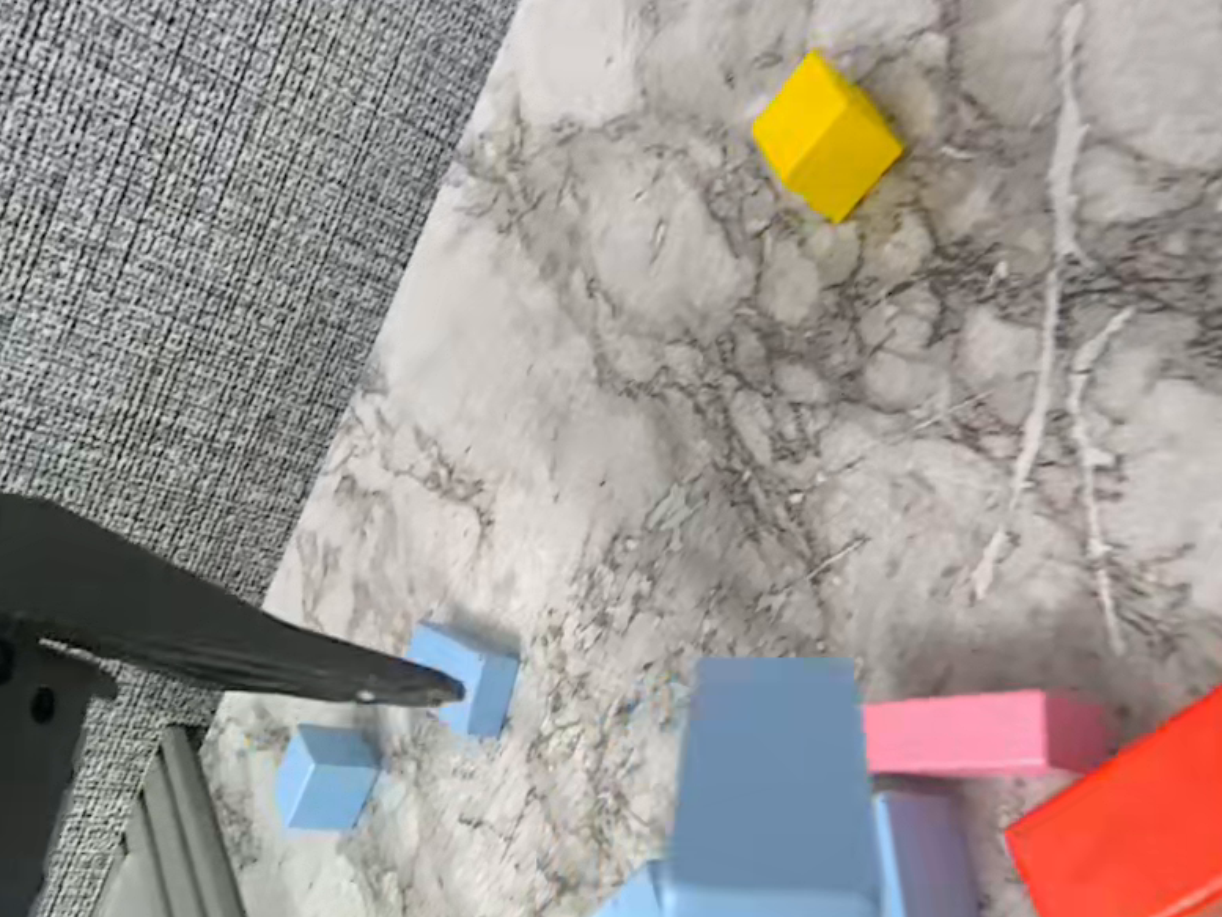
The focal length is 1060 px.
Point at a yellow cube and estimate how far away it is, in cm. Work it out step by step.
Pixel: (829, 142)
Edges: (776, 96), (875, 183)
Size in the image = sqrt((875 - 776)^2 + (183 - 96)^2) = 132 px
Real size: about 4.0 cm
Depth = focal length * real size / size in the image = 1060 * 4.0 / 132 = 32.1 cm
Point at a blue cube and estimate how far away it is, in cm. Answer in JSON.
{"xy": [326, 771], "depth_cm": 45.7}
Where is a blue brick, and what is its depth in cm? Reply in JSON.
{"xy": [923, 856], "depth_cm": 24.6}
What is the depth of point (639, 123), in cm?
45.3
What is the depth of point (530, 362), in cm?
46.6
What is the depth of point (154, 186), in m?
0.559
